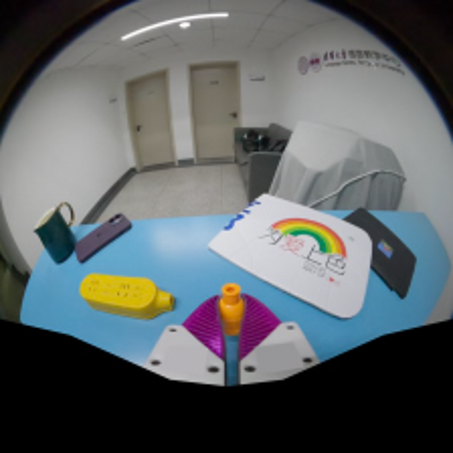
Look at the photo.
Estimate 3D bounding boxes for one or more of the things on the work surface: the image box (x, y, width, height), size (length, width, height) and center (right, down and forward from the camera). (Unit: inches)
- yellow bottle: [79, 273, 95, 47]; [6.9, 2.3, 1.3]; [-6.3, 4.3, 8.7] in
- white rainbow drawing board: [208, 194, 164, 124]; [11.6, 8.8, 0.7]; [5.7, 1.2, 12.2] in

